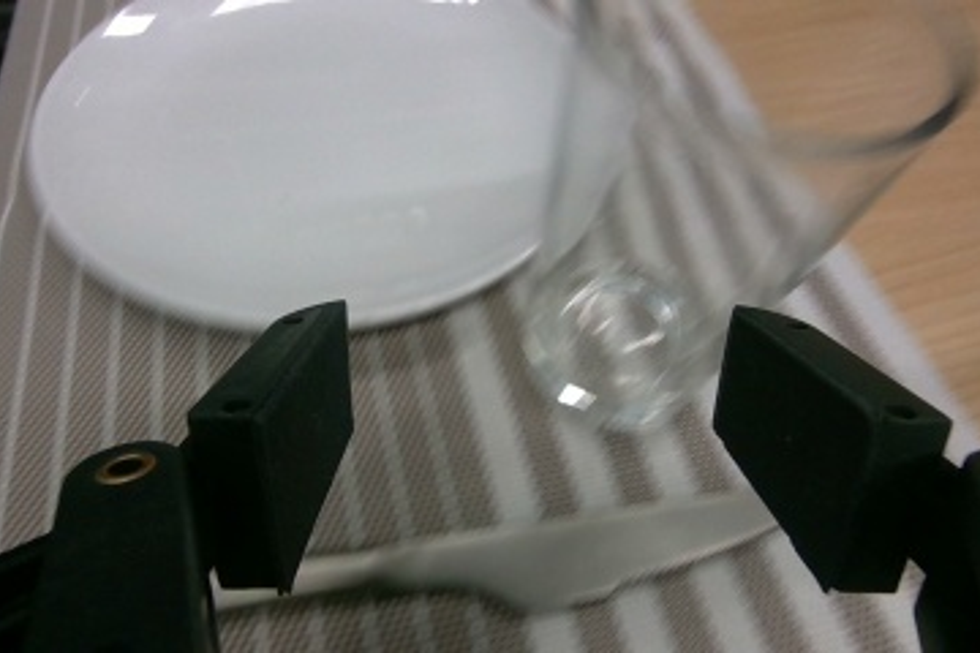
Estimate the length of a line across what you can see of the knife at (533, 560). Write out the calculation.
True size: about 2.0 cm
Opposite edges: (528, 527), (541, 610)
Apparent size = sqrt((541 - 528)^2 + (610 - 527)^2) = 84 px
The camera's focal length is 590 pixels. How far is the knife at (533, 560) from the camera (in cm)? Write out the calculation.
Distance from the camera = focal length * true size / apparent size = 590 * 2.0 / 84 = 14.0 cm
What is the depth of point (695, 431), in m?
0.18
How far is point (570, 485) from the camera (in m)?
0.17
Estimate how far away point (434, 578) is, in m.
0.15
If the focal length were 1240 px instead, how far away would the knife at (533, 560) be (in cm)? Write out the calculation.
Distance from the camera = focal length * true size / apparent size = 1240 * 2.0 / 84 = 29.5 cm
